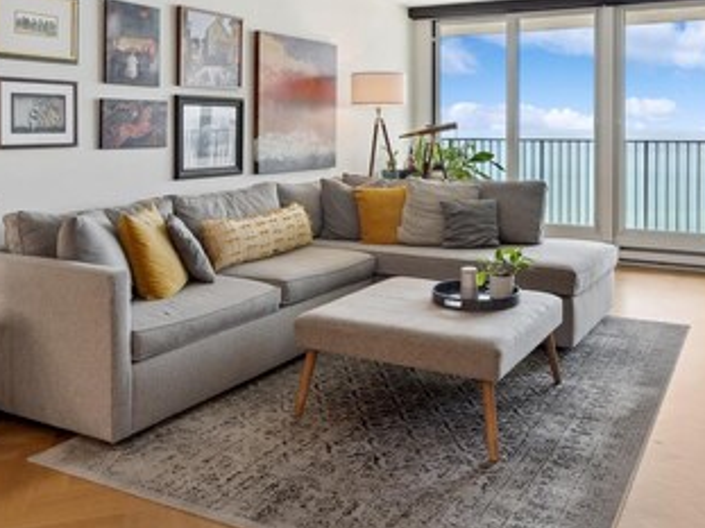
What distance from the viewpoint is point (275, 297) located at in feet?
12.4

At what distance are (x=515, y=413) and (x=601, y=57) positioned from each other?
426 centimetres

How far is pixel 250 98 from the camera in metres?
5.04

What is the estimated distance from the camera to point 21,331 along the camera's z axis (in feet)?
10.2

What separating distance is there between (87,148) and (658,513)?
325cm

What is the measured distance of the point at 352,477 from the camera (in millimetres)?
2670

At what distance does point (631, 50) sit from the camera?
6202 mm

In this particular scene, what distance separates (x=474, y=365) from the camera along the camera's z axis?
2735 mm

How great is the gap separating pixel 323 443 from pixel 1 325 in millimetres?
1442

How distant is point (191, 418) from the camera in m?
3.24

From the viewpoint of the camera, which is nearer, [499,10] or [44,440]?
[44,440]

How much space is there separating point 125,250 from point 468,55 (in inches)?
183

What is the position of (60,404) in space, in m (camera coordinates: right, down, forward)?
(-1.15, 0.54, 3.05)

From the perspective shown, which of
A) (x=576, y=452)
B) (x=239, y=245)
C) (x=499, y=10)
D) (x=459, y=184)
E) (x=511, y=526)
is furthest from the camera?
(x=499, y=10)

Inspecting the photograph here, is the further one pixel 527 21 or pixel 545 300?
pixel 527 21

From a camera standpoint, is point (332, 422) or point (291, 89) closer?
point (332, 422)

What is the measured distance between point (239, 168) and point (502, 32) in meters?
3.28

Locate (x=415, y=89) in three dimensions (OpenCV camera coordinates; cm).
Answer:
(66, -179, 724)

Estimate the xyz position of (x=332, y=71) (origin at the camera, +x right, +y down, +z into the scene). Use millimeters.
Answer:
(-157, -1587, 5832)

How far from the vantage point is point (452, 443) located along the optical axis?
2911 millimetres

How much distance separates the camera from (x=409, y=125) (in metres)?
7.20

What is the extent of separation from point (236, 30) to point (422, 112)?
9.25ft

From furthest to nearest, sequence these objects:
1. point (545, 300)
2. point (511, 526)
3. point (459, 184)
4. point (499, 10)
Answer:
point (499, 10) → point (459, 184) → point (545, 300) → point (511, 526)
